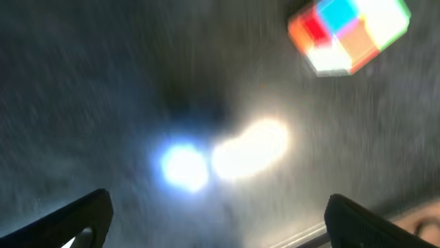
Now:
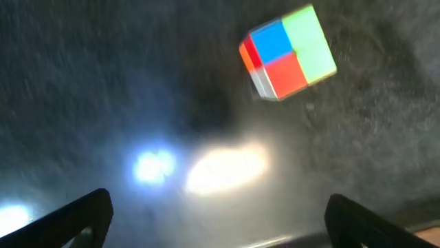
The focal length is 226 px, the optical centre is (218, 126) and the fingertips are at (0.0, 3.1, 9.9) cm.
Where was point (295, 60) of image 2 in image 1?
[363, 26]
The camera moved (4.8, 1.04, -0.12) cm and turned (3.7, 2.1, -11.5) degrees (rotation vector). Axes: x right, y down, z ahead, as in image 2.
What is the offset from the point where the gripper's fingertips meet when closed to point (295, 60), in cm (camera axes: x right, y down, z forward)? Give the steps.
Match in image 1: (363, 26)
Lens distortion: small
Without the rotation = (363, 26) rotated by (-3.7, -2.1, 11.5) degrees = (363, 73)
Shift in x = 363 - 295 = 68 px
Pixels from centre = 363 - 218 = 145 px
Depth = (focal length × move right - pixels from centre × move ahead) / shift = (226 × 4.8 - 145 × (-0.12)) / 68 = (1084.8 - (-17.4)) / 68 = 1102.2 / 68 = 16.2 cm
Right of the camera = (x - centre x) × depth / focal length = (295 - 218) × 16.2 / 226 = 5.5 cm
Down from the camera = (y - centre y) × depth / focal length = (60 - 126) × 16.2 / 226 = -4.7 cm
From the fingertips = (right, down, depth) - fingertips = (5.5, -4.7, 16.2) - (0.0, 3.1, 9.9) = (5.5, -7.8, 6.3) cm
Would the fingertips close on that exact spot? no
